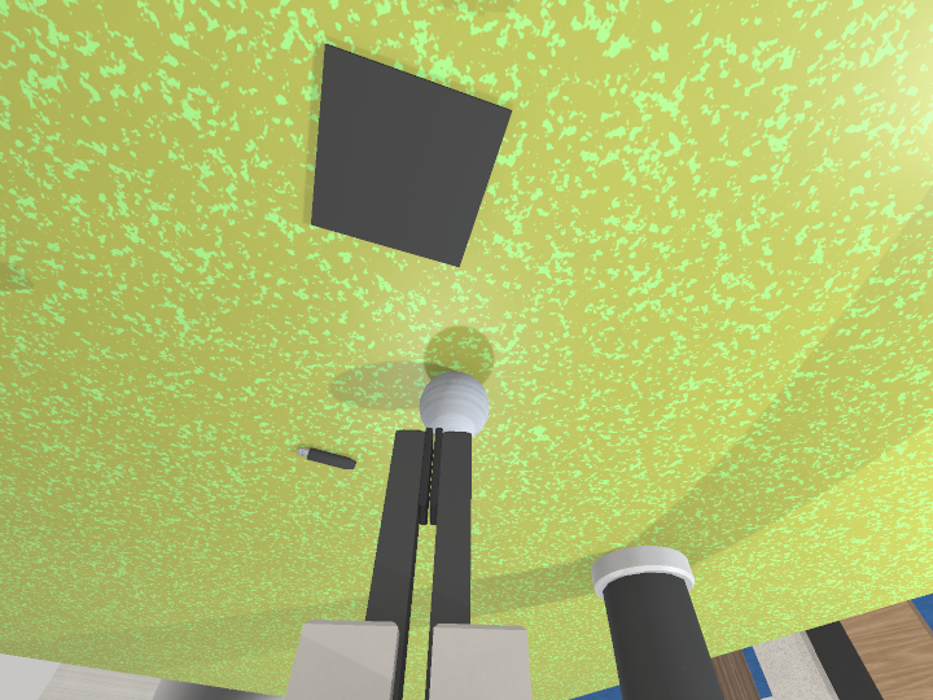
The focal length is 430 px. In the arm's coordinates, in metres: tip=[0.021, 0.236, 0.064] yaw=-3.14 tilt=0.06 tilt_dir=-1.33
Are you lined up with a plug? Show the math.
Plug: pixel (327, 458)
Spot straight below the gripper: (452, 266)
Error right in the image: about -0.085 m
Error up in the image: about -0.156 m
Image right, in the arm's axes = (cos(yaw), sin(yaw)) = (cos(-3.14), sin(-3.14)) = (-1.000, -0.002)
Image up, in the arm's axes = (-sin(yaw), cos(yaw)) = (0.002, -1.000)
Move = error right * image right + error up * image up = -0.085 * (-1.000, -0.002) + (-0.156) * (0.002, -1.000) = (0.085, 0.156) m
Goal = tip + move = (0.021, 0.236) + (0.085, 0.156) = (0.106, 0.392) m
Length of the move = sqrt(0.085^2 + 0.156^2) = 0.178 m
Lined up (within 0.02 m)? 0.178 >= 0.02, so no
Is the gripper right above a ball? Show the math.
Ball: pixel (454, 403)
Spot straight below the gripper: (452, 266)
Error right in the image: about 0.004 m
Error up in the image: about -0.062 m
Image right, in the arm's axes = (cos(yaw), sin(yaw)) = (cos(-3.14), sin(-3.14)) = (-1.000, -0.002)
Image up, in the arm's axes = (-sin(yaw), cos(yaw)) = (0.002, -1.000)
Move = error right * image right + error up * image up = 0.004 * (-1.000, -0.002) + (-0.062) * (0.002, -1.000) = (-0.004, 0.062) m
Goal = tip + move = (0.021, 0.236) + (-0.004, 0.062) = (0.017, 0.298) m
Length of the move = sqrt((-0.004)^2 + 0.062^2) = 0.062 m
Lined up (within 0.02 m)? 0.062 >= 0.02, so no
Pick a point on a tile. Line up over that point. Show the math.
Tile: pixel (401, 157)
Spot straight below the gripper: (452, 266)
Error right in the image: about -0.022 m
Error up in the image: about 0.050 m
Image right, in the arm's axes = (cos(yaw), sin(yaw)) = (cos(-3.14), sin(-3.14)) = (-1.000, -0.002)
Image up, in the arm's axes = (-sin(yaw), cos(yaw)) = (0.002, -1.000)
Move = error right * image right + error up * image up = -0.022 * (-1.000, -0.002) + 0.050 * (0.002, -1.000) = (0.022, -0.050) m
Goal = tip + move = (0.021, 0.236) + (0.022, -0.050) = (0.043, 0.186) m
Length of the move = sqrt(0.022^2 + (-0.050)^2) = 0.055 m
Lined up to begin with (within 0.02 m)? 0.055 >= 0.02, so no
